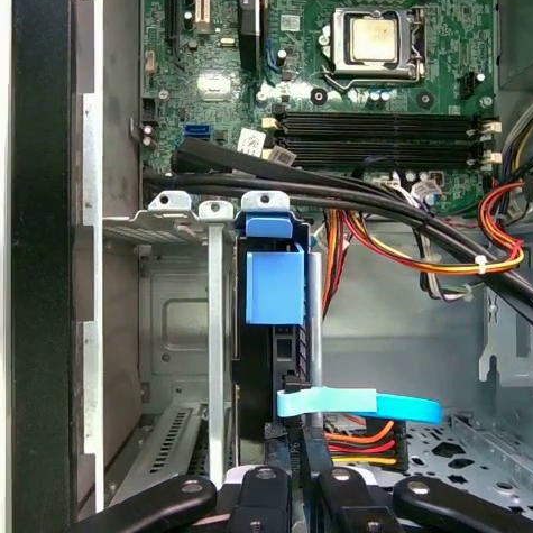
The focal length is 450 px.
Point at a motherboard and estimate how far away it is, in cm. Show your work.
Pixel: (327, 83)
Endpoints: (143, 103), (493, 103)
Apparent size = 493 - 143 = 350 px
Real size: about 24.0 cm
Depth = focal length * real size / apparent size = 450 * 24.0 / 350 = 30.9 cm
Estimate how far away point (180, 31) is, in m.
0.296
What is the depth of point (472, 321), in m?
0.324
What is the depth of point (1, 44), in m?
0.309
